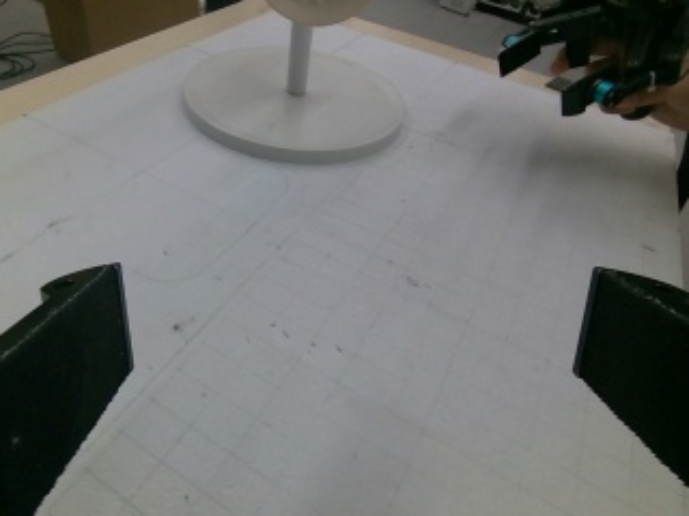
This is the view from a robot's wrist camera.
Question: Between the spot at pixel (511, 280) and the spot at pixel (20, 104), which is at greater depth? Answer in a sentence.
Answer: The spot at pixel (20, 104) is farther.

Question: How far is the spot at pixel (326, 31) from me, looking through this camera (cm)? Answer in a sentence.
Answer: It's about 59.6 cm away.

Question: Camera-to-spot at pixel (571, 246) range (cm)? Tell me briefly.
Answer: About 35.7 cm.

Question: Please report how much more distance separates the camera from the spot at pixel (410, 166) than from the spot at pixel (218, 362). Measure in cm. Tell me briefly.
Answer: Approximately 16.3 cm.

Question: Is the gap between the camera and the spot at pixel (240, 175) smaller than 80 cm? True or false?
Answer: true

